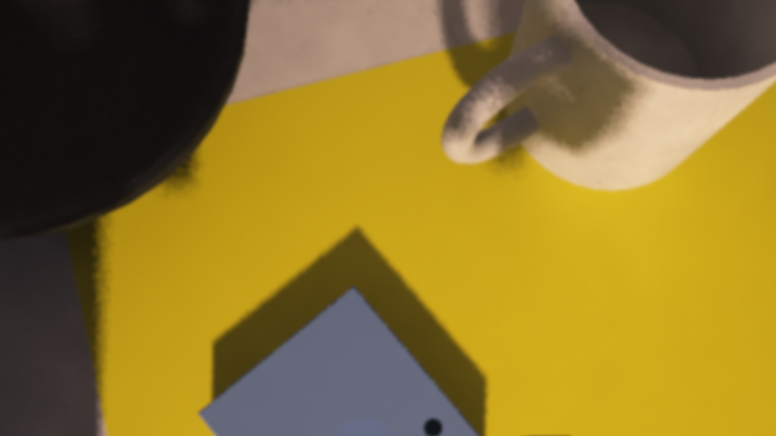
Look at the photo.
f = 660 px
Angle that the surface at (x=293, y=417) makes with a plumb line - 90°
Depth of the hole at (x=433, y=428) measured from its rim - 1 cm
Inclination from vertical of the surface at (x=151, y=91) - 88°
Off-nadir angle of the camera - 16°
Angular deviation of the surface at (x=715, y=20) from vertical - 0°
